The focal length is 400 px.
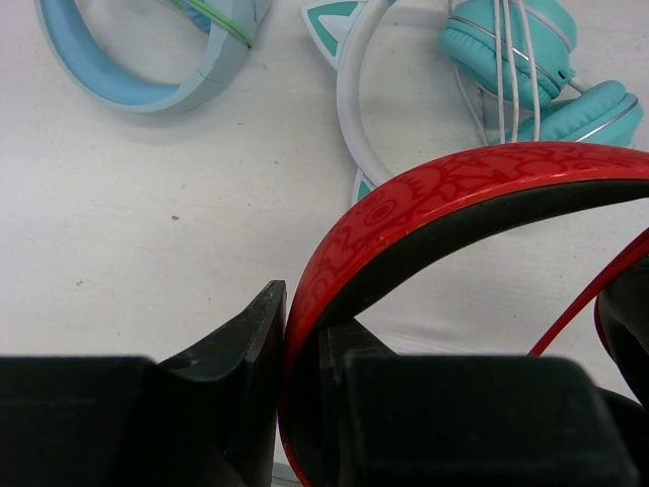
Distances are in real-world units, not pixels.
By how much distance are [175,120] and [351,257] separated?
316 millimetres

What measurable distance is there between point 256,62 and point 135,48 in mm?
116

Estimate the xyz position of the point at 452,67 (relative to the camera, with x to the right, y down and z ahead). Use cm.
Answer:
(10.7, -14.1, 31.1)

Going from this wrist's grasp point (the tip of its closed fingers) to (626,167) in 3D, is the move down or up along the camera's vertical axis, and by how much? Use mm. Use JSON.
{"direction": "up", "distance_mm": 33}

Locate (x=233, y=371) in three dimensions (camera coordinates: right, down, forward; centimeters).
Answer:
(-1.3, 2.0, 6.4)

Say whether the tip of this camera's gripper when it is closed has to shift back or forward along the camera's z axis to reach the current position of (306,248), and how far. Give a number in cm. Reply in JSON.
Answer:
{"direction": "forward", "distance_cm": 19.0}

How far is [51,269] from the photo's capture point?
38.6cm

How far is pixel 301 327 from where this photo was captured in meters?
0.098

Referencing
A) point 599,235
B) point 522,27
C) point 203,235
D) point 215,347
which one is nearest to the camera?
point 215,347

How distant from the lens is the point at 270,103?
1.110 ft

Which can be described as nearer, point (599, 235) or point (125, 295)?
point (599, 235)

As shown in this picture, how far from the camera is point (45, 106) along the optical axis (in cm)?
37.7

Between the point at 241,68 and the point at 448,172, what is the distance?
29.9 centimetres

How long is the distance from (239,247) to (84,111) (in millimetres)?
198

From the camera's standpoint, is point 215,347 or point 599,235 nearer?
point 215,347

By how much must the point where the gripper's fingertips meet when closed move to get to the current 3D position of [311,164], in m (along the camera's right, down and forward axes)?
(0.001, -0.086, 0.186)

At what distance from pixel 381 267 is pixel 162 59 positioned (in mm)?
345

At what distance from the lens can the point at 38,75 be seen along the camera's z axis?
0.376 m

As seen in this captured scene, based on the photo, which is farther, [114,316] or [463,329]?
[114,316]

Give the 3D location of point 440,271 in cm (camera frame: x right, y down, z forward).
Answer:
(10.0, 1.9, 32.1)

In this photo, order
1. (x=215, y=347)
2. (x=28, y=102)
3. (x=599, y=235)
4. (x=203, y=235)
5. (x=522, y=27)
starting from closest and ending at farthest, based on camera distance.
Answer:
(x=215, y=347) → (x=522, y=27) → (x=599, y=235) → (x=203, y=235) → (x=28, y=102)

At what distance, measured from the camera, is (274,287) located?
5.41 inches

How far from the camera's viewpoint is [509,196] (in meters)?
0.085

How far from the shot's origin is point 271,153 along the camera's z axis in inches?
13.42

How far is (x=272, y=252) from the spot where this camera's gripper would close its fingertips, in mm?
199

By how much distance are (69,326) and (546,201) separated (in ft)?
1.402

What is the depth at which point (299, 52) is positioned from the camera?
33.1 cm
